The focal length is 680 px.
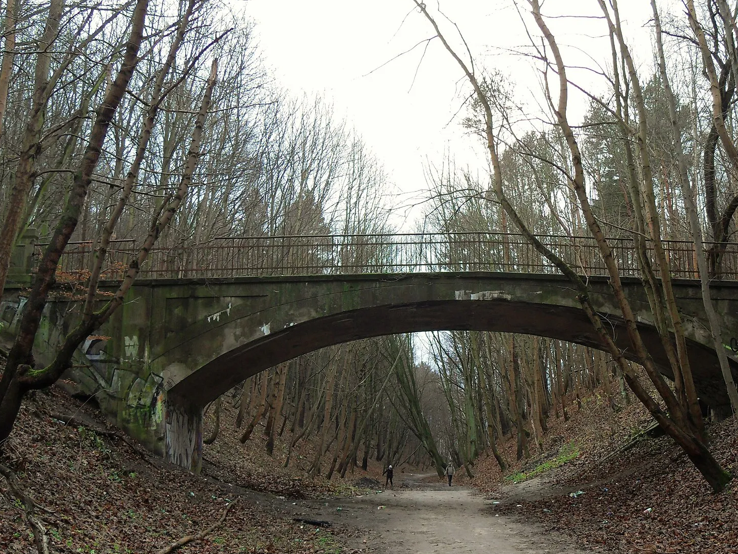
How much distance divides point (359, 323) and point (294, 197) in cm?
903

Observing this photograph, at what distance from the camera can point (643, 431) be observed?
15423 mm

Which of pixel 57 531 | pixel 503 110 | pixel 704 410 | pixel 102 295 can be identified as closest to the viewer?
pixel 57 531

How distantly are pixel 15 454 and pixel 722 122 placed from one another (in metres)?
9.04

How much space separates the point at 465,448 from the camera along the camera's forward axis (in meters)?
31.7

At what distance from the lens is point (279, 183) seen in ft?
71.0

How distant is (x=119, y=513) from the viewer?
8.01 metres

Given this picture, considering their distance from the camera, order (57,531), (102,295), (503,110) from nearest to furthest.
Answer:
(57,531) → (503,110) → (102,295)

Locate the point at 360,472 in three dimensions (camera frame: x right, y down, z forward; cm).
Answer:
(-36, 953, 3344)

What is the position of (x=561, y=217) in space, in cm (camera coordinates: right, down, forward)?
(586, -180, 2036)

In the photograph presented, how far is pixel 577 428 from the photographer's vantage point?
2208 centimetres

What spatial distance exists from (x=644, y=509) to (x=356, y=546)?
4.38 meters

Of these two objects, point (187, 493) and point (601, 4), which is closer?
point (601, 4)

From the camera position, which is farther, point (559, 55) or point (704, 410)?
point (704, 410)

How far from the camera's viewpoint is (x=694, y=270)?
13.4m

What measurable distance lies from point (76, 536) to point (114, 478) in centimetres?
352

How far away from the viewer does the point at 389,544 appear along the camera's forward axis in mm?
9336

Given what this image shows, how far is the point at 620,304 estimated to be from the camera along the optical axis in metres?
9.42

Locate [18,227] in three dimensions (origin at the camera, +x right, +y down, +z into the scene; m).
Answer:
(-5.26, -0.74, 10.78)

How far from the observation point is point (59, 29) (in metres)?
8.84

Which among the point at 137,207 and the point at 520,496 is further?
the point at 520,496

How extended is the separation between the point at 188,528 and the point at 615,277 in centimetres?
661

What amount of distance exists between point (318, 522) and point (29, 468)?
4992 mm
